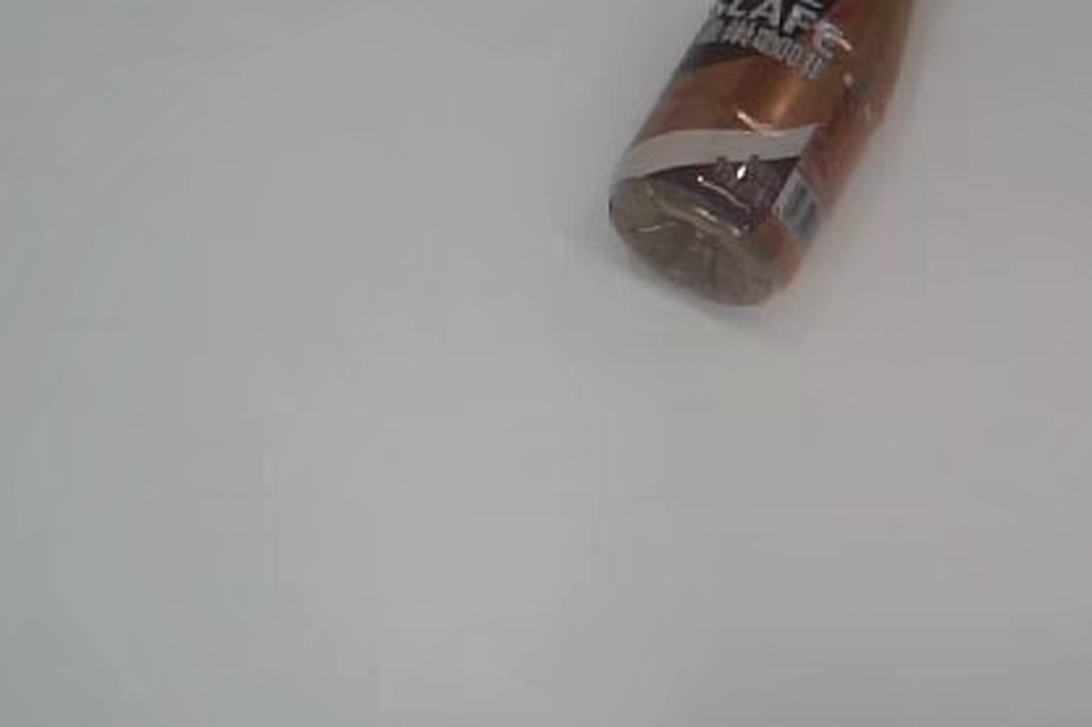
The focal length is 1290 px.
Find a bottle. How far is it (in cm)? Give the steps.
Position in the image: (736, 166)
Endpoints: (698, 32), (872, 130)
Span in pixels = sqrt((872 - 698)^2 + (130 - 32)^2) = 200 px
Actual span ≈ 5.6 cm
Distance = focal length * actual span / span in pixels = 1290 * 5.6 / 200 = 36.1 cm
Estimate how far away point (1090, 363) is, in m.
0.393
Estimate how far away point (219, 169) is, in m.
0.395
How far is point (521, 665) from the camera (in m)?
0.364
